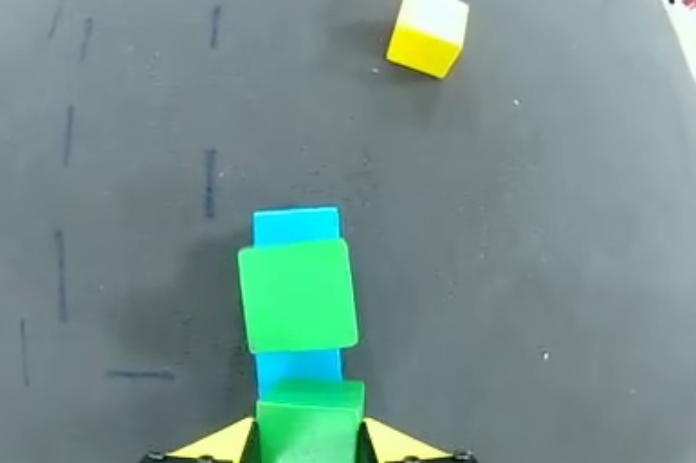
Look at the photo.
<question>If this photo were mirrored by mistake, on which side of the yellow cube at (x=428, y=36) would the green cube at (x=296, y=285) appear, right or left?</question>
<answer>right</answer>
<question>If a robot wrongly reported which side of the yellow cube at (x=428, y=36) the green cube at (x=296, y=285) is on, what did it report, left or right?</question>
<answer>right</answer>
